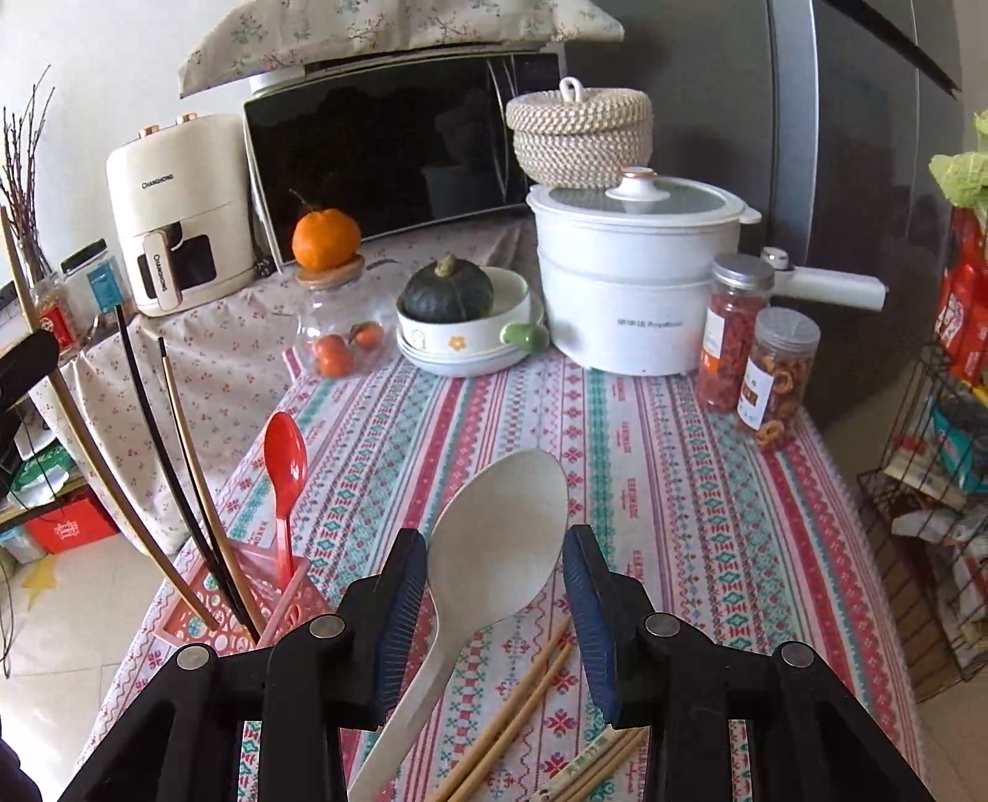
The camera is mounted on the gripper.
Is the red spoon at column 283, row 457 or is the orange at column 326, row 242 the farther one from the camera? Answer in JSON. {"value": "orange"}
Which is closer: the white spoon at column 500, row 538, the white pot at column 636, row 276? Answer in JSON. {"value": "white spoon"}
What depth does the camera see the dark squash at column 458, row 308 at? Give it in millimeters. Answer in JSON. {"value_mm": 474}
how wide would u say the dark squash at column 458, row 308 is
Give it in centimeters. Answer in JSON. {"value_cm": 10.0}
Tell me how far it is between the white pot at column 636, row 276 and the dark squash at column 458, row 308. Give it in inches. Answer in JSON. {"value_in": 7.4}
